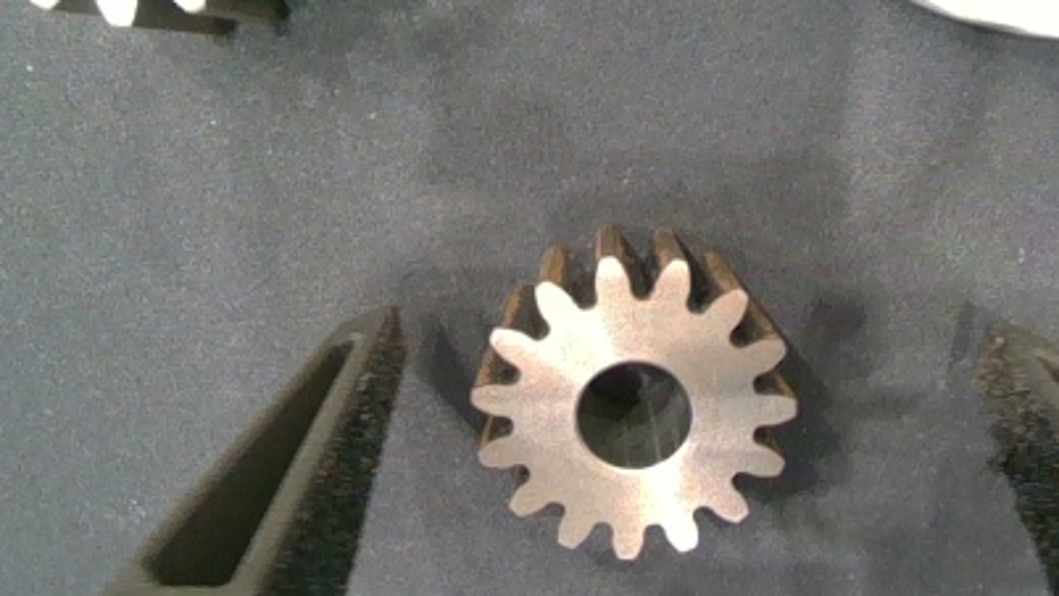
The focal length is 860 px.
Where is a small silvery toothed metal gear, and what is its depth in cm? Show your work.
Location: (633, 394)
Edge pixels: (564, 545), (709, 255)
Span in pixels = sqrt((709 - 564)**2 + (545 - 255)**2) = 324 px
True span ~ 4.6 cm
Distance from the camera = focal length * true span / span in pixels = 860 * 4.6 / 324 = 12.2 cm
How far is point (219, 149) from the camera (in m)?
0.12
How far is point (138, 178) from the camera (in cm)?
12.2
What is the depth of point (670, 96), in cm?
12.1
